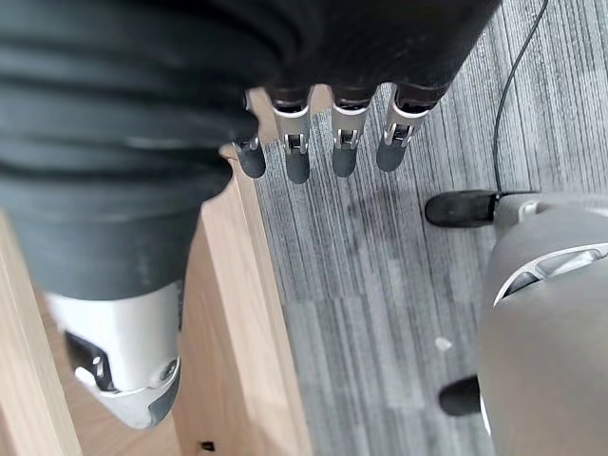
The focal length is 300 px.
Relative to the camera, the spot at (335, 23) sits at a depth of 57mm.
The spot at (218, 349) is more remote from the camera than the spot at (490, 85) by 193mm.
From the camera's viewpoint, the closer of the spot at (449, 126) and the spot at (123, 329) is the spot at (123, 329).
